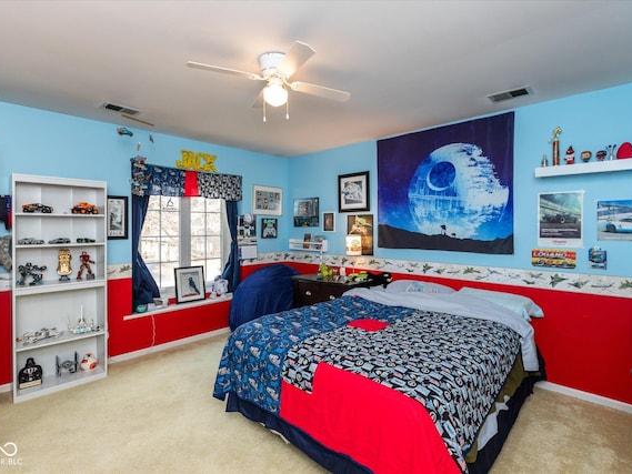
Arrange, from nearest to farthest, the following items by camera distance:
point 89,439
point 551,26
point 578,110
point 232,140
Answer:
point 551,26, point 89,439, point 578,110, point 232,140

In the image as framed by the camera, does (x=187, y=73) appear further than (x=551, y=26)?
Yes

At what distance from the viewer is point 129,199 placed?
387 cm

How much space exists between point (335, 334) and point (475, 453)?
3.42 feet

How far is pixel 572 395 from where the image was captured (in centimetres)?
287

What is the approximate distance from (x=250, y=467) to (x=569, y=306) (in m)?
2.87

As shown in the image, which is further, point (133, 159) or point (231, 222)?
point (231, 222)

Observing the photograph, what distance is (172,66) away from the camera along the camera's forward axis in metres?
2.37

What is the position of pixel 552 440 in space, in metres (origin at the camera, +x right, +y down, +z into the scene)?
(1.63, 1.40, 2.25)

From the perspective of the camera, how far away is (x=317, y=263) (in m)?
5.04

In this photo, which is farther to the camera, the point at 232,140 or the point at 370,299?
the point at 232,140

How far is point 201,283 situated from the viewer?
4516 mm

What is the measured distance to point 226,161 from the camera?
4695 millimetres

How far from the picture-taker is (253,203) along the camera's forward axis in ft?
16.4

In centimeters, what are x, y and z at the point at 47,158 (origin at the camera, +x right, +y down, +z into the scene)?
(-259, -76, 330)

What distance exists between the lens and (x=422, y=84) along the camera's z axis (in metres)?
2.63

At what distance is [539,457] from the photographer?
6.81ft

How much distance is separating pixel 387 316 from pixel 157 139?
3343 mm

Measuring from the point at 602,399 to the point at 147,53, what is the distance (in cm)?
436

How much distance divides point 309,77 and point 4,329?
3469 mm

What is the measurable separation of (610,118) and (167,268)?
15.8 ft

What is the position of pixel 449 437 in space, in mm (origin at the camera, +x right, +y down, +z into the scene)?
(609, 917, 1506)

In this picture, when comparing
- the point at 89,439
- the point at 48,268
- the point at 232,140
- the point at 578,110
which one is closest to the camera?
the point at 89,439
